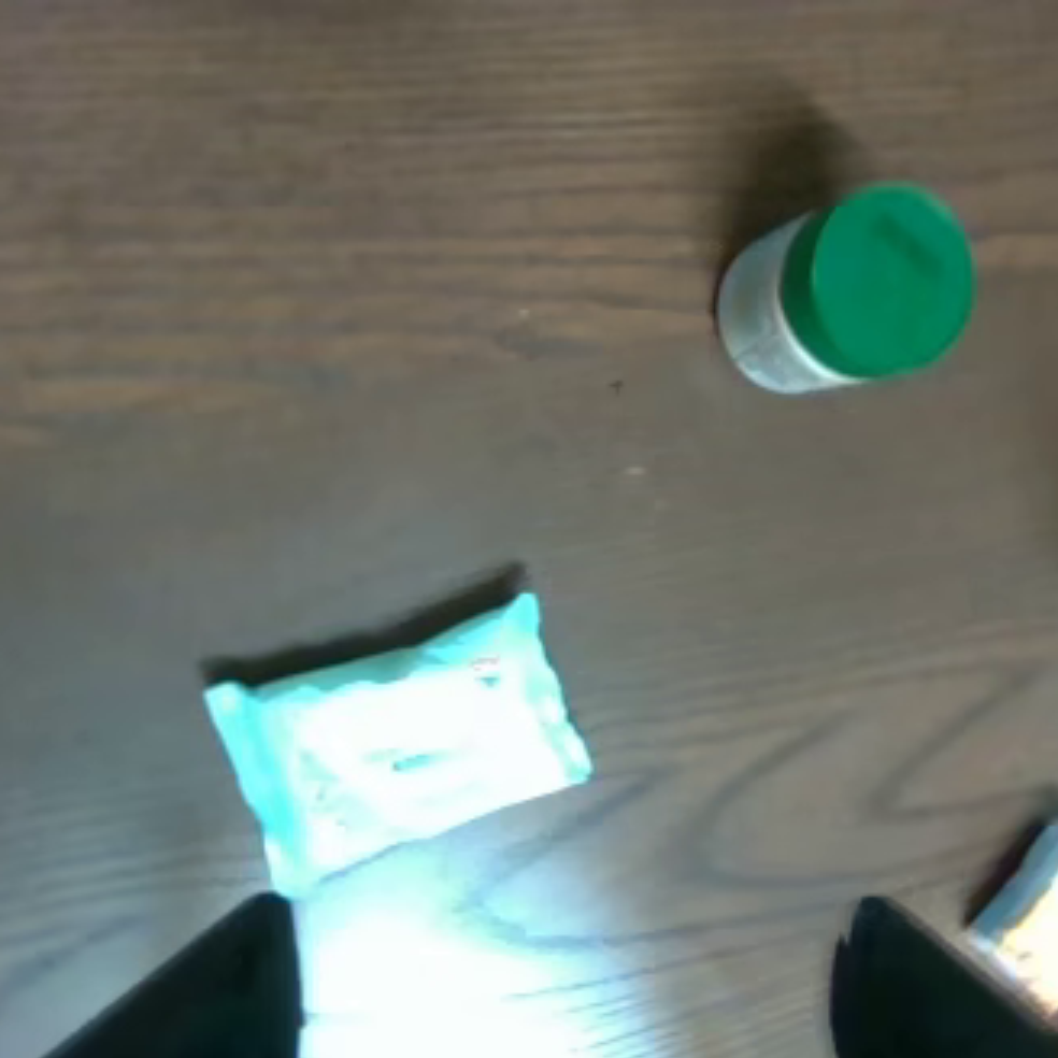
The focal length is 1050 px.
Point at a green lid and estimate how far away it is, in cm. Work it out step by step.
Location: (878, 275)
Endpoints: (782, 280), (972, 280)
Span in pixels = 972 − 782 = 190 px
True span ≈ 7.1 cm
Depth = focal length × true span / span in pixels = 1050 × 7.1 / 190 = 39.2 cm
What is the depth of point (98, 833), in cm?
39.1
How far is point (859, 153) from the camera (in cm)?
44.8
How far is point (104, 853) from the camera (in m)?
0.392
